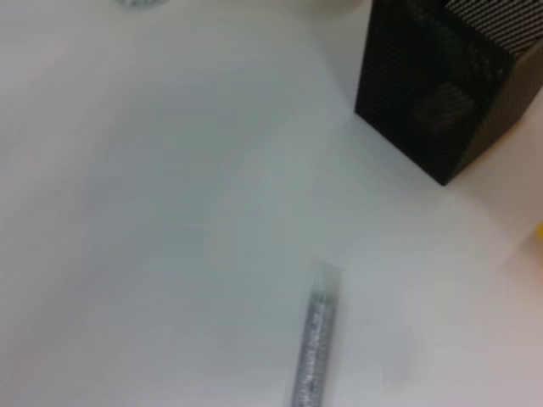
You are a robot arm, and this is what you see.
Query: For the grey art knife at column 314, row 340 and point column 204, row 170, whose distance to the camera is larger?
Result: Point column 204, row 170
Query: is the camera less than 29 inches away from point column 254, row 36
Result: Yep
Query: distance from point column 93, row 221 to the grey art knife at column 314, row 340 (inches)? Round it.
Result: Around 6 inches
Query: How much distance separates the camera from point column 97, row 258 (inches)? Round it.
Result: Around 11 inches
Query: Let me know the depth of point column 76, row 367. [inches] Round it.
Result: Around 10 inches
